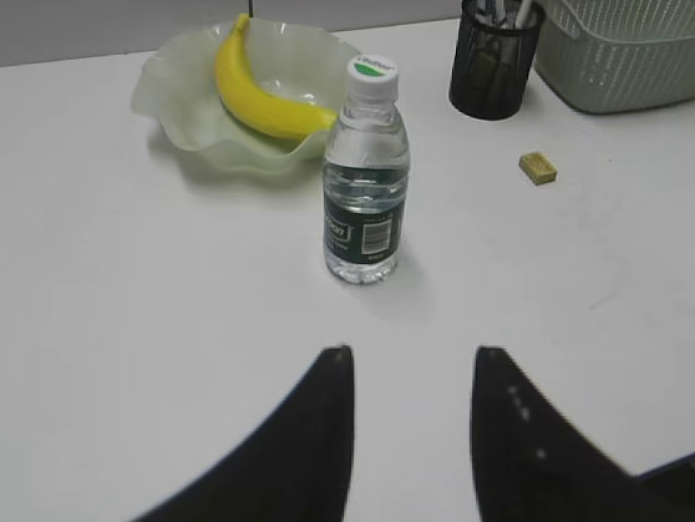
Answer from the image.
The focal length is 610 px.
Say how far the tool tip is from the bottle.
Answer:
Approximately 28.0 centimeters
